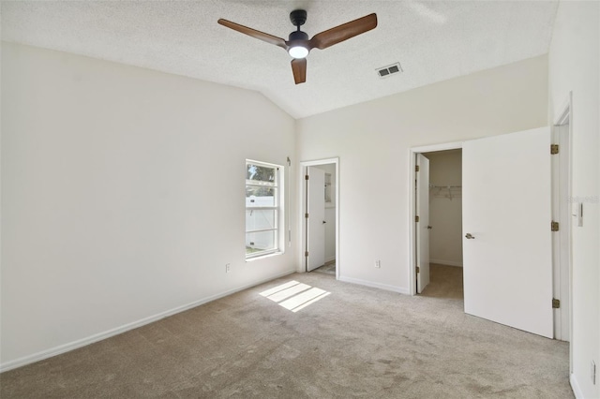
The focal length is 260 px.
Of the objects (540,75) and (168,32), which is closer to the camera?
(168,32)

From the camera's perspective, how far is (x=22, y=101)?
2.20 metres

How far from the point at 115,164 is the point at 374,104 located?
11.8ft

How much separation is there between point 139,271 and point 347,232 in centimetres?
302

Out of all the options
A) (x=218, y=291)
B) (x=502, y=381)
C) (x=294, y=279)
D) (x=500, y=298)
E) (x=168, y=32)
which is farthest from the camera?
(x=294, y=279)

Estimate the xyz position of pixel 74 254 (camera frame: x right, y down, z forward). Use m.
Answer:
(-2.12, 0.52, 2.47)

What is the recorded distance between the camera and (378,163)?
4.13 meters

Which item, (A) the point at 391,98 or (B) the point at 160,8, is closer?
(B) the point at 160,8

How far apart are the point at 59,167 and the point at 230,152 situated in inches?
75.8

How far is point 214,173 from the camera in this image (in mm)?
3662

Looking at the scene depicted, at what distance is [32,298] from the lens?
2.26 metres

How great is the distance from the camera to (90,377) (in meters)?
2.05

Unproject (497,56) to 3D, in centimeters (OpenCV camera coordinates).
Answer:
(226, -164, 301)

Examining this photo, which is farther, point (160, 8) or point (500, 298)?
point (500, 298)

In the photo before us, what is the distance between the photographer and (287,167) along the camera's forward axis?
16.1 ft

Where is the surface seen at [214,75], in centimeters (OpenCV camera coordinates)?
(-112, -162, 343)

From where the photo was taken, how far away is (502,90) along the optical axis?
3.14m

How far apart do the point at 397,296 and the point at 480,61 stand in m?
3.19

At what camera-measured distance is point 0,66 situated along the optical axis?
2.10 m

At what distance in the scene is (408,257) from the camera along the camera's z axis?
3.84 metres

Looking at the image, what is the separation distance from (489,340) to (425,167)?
8.38ft

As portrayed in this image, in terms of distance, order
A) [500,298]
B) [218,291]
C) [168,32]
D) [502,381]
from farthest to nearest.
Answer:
[218,291], [500,298], [168,32], [502,381]

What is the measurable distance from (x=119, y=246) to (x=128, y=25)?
6.88 feet
